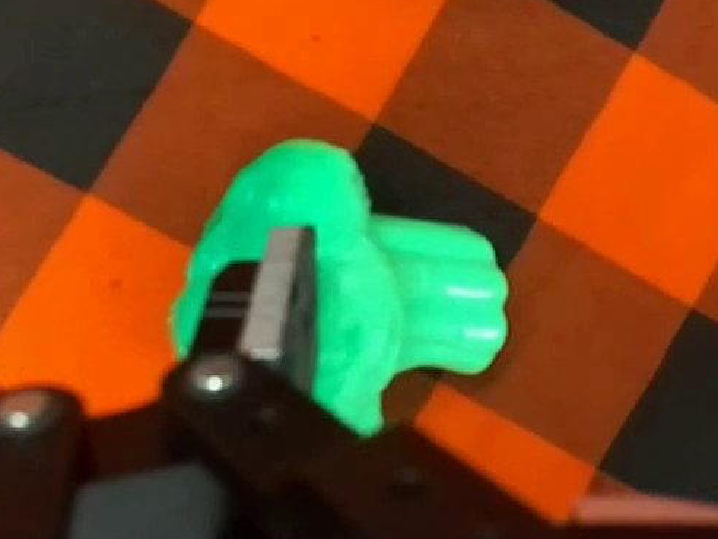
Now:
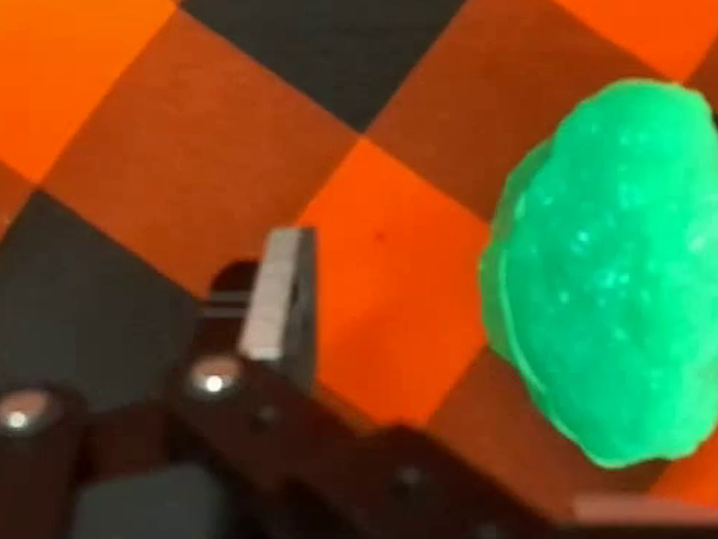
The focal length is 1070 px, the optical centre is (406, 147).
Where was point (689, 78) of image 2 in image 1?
[380, 110]
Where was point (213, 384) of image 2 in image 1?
on the gripper
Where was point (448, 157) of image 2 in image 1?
[171, 204]
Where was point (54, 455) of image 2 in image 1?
on the gripper
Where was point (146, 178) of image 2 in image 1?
out of view
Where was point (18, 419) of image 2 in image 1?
on the gripper
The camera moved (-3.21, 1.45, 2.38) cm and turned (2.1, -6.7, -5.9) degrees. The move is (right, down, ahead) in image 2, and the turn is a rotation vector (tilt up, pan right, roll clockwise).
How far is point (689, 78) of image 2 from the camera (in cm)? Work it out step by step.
Match in image 1: (380, 110)
Lens distortion: small
Without the rotation = (380, 110) rotated by (-2.1, 6.7, 5.9) degrees = (507, 153)
Parallax in x = 507 − 689 = -182 px
Pixels from centre = 507 − 406 = 101 px
Depth = (focal length × move right − pixels from centre × move ahead) ÷ parallax = (1070 × (-3.21) − 101 × 2.38) ÷ (-182) = (-3434.7 − 240.38) ÷ (-182) = -3675.08 ÷ (-182) = 20.2 cm
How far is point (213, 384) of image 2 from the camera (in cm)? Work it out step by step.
Match in image 1: it moves with the camera, so can't triangulate
Depth ≈ 11.3 cm
